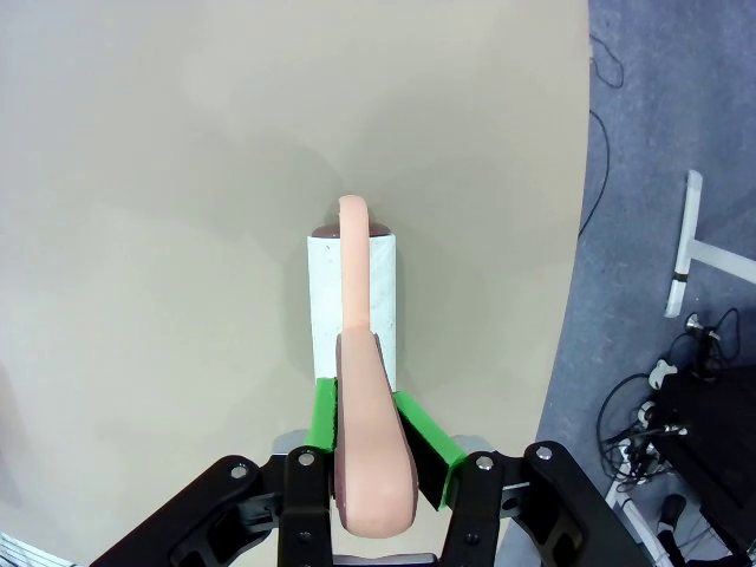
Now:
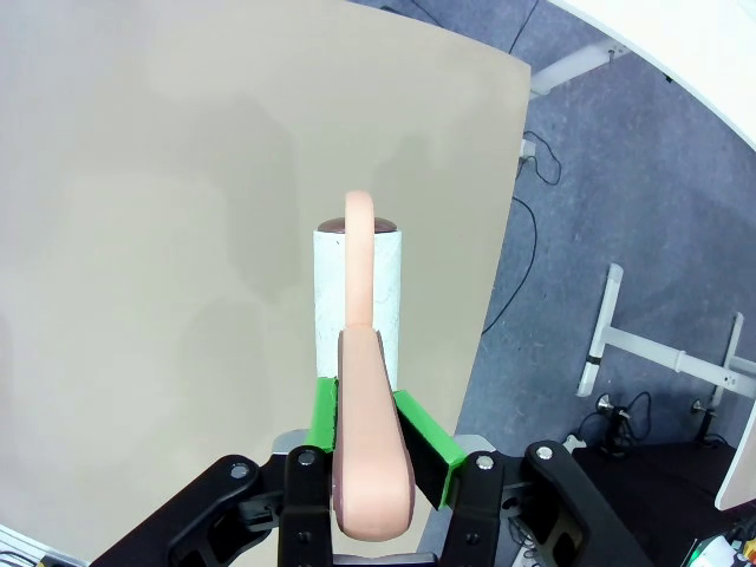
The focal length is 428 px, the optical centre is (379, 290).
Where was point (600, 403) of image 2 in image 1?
[689, 323]
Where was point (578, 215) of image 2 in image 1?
[649, 119]
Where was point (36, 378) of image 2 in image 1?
[42, 421]
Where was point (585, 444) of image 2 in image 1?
[676, 369]
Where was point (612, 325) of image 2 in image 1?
[696, 238]
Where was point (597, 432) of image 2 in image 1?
[687, 355]
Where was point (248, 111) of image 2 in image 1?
[194, 58]
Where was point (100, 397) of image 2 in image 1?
[108, 435]
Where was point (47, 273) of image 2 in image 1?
[21, 309]
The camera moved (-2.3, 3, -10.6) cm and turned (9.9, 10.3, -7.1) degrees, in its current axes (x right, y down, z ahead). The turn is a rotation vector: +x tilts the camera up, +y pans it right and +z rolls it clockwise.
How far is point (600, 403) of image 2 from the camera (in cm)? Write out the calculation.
Match in image 1: (689, 323)
Lens distortion: too large to triangulate
Depth ≈ 157.4 cm
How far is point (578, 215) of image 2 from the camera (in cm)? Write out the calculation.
Match in image 1: (649, 119)
Lens distortion: too large to triangulate
Depth ≈ 146.0 cm
